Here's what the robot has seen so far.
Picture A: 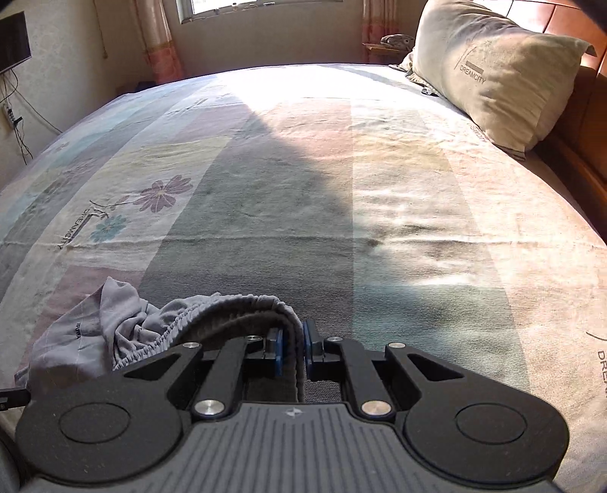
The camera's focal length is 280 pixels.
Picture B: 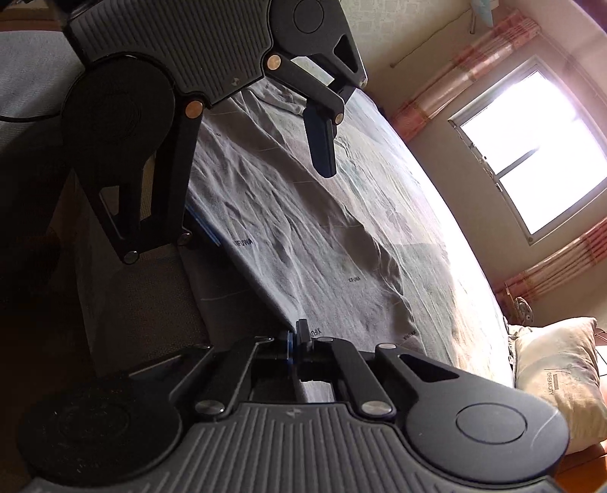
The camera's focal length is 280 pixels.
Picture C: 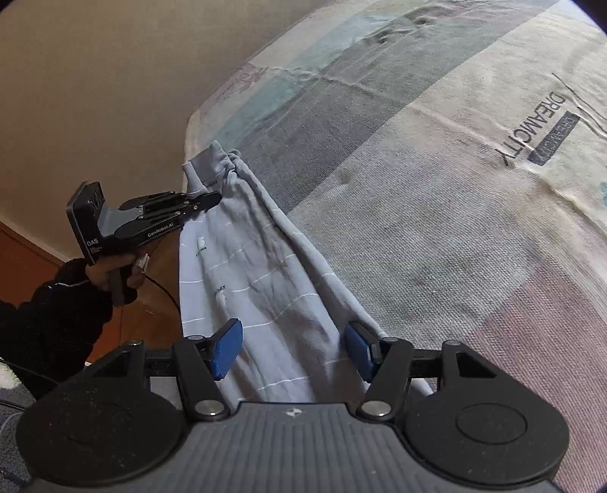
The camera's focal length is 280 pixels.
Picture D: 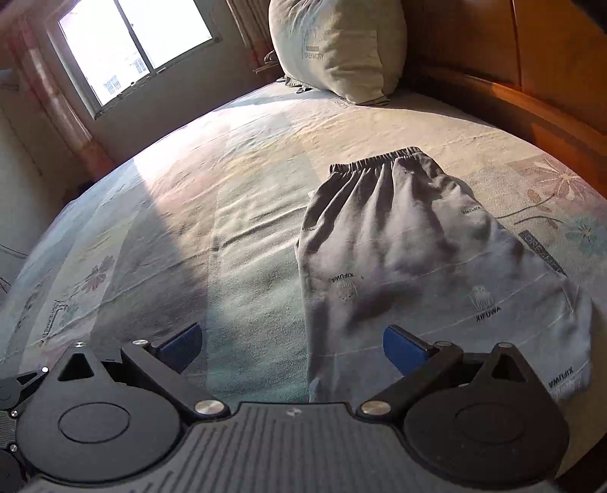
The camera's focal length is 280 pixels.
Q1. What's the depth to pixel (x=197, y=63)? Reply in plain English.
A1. Around 189.9 cm.

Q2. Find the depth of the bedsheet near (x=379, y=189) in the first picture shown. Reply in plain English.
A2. Around 37.8 cm.

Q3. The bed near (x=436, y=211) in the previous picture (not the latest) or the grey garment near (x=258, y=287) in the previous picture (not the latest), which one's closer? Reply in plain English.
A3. Closer: the bed

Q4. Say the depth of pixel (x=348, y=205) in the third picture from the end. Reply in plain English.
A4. 36.3 cm.

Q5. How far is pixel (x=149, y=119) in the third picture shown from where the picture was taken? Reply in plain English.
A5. 129.6 cm or so.

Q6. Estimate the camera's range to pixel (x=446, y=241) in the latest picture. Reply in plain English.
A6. I'd say 20.5 cm.

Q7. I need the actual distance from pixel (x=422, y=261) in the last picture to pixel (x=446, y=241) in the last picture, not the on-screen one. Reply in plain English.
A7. Just about 2.9 cm.

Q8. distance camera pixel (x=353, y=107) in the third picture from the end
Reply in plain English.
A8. Approximately 85.6 cm.

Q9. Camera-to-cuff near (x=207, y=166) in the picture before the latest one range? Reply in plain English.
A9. The camera is 35.5 cm from the cuff near (x=207, y=166) in the picture before the latest one.

